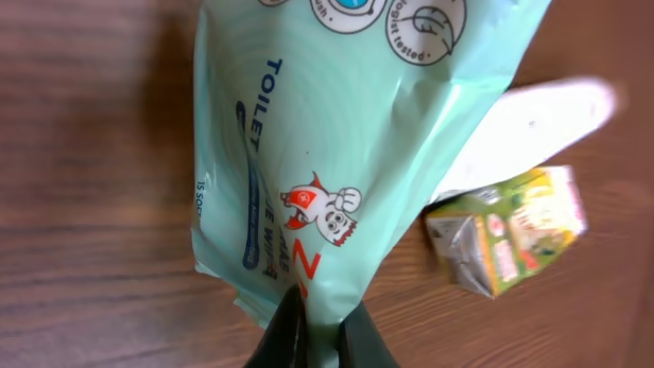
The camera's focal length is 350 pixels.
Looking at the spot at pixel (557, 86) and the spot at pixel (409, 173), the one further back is the spot at pixel (557, 86).
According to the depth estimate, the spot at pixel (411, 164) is 6.8 cm from the camera.
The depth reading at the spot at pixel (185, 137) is 15.3 cm.
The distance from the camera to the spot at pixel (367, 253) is 7.2 cm.
